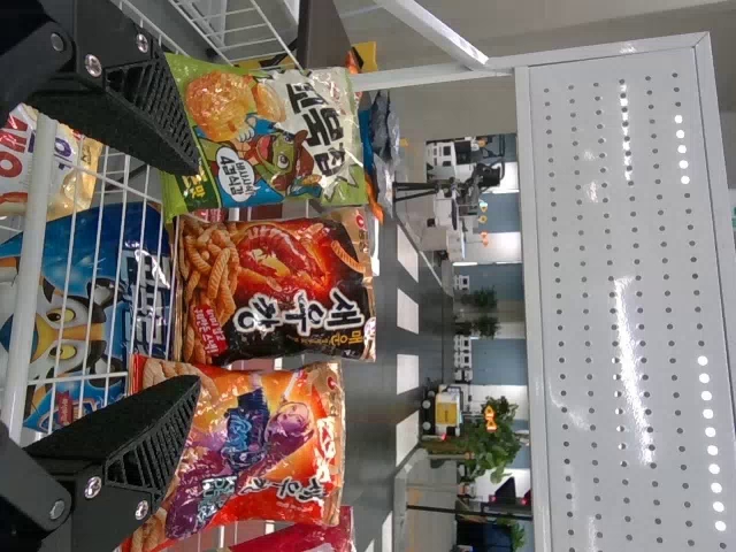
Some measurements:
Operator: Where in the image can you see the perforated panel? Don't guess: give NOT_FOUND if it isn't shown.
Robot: (620, 289)
